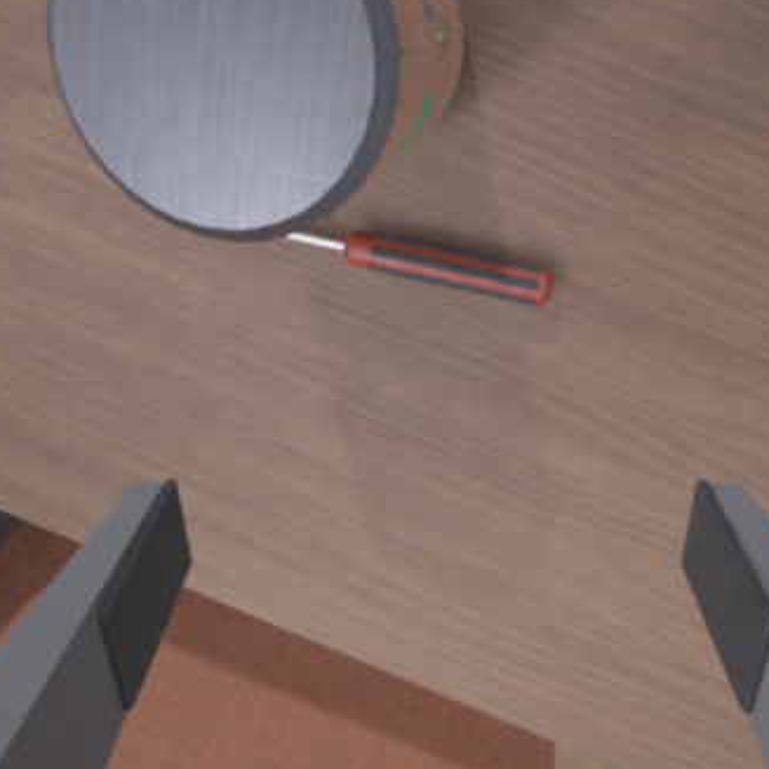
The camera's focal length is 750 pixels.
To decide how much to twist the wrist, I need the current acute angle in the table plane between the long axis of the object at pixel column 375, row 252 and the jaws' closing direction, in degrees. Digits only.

10

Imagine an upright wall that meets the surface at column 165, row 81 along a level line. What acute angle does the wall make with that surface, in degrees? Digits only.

90

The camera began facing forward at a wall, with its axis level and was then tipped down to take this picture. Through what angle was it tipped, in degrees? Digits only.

61

